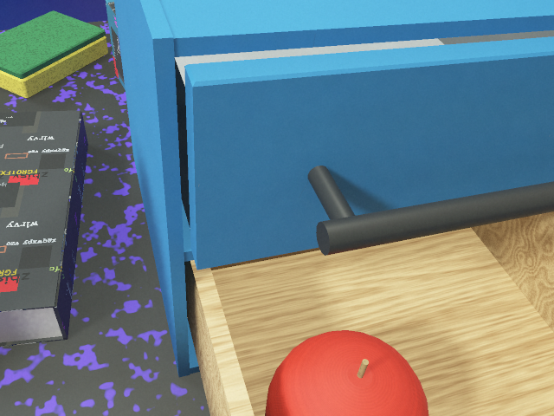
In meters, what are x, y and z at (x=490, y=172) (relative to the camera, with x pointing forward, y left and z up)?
(0.221, -0.089, 0.015)

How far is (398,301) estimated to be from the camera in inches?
12.50

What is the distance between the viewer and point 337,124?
176 millimetres

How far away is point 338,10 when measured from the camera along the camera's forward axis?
0.573 feet

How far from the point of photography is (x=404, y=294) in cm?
32.2

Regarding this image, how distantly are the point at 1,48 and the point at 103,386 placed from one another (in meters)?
0.33

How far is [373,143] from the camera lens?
187mm

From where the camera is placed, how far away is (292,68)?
160mm

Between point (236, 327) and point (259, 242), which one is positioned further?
point (236, 327)

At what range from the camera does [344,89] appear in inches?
6.57

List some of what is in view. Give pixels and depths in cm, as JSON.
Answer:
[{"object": "sponge", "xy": [47, 52], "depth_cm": 45.8}]

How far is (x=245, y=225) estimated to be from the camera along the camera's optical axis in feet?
0.64

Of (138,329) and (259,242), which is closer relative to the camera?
(259,242)

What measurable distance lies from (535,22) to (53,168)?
0.29 metres

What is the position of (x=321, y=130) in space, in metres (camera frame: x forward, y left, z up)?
(0.176, -0.015, 0.026)

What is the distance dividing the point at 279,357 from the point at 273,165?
140mm

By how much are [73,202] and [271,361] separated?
0.16 metres

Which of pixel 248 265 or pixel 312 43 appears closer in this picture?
pixel 312 43
